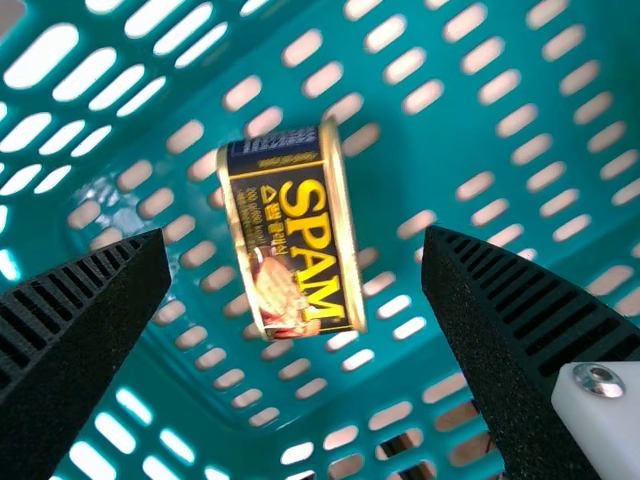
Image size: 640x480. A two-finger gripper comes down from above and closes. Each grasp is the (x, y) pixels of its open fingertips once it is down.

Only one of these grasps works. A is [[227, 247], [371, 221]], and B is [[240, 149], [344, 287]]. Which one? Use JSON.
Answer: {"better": "A", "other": "too_narrow"}

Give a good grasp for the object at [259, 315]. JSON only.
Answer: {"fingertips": [[223, 239], [372, 213]]}

